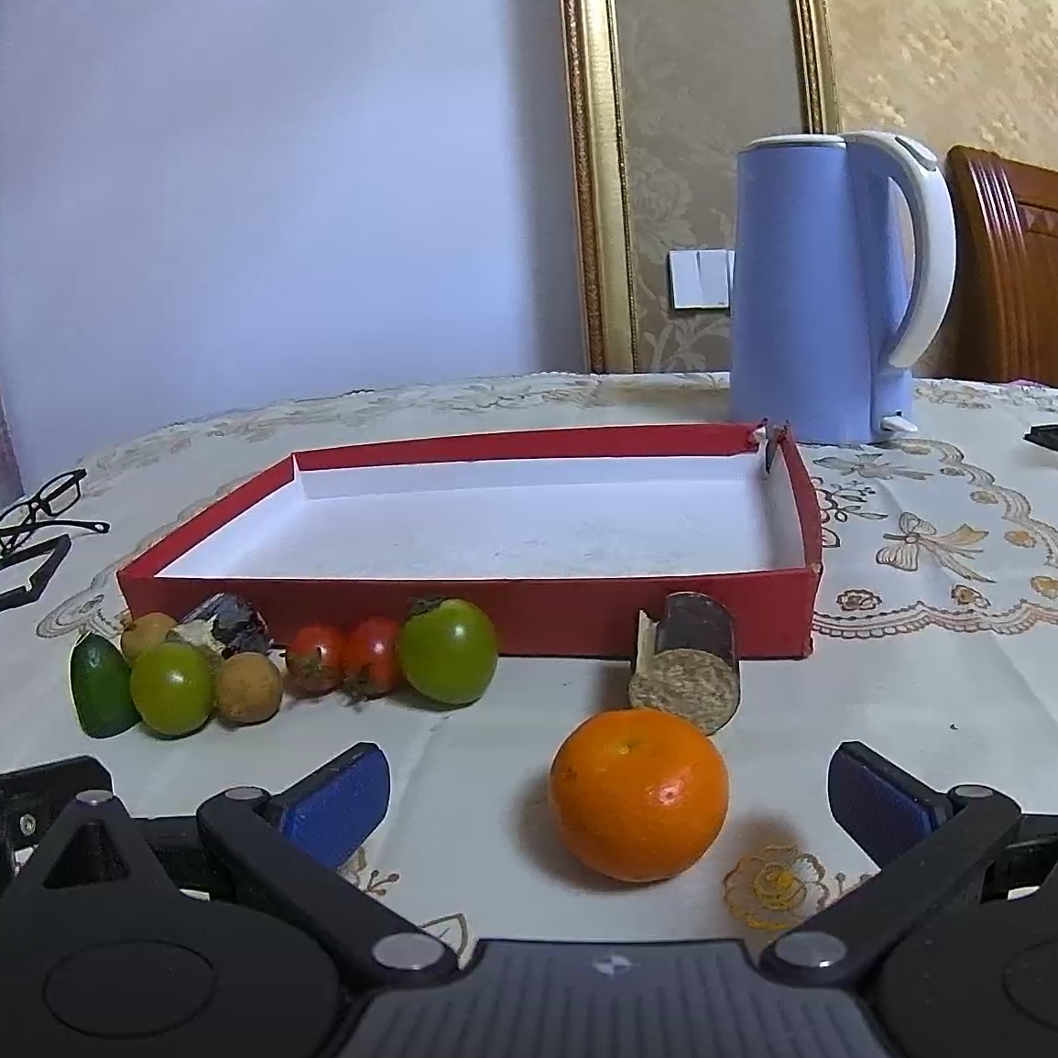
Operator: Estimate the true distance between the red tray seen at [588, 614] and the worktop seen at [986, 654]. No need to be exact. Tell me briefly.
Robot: approx 6 in
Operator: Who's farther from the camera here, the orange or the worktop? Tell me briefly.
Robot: The more distant is the worktop.
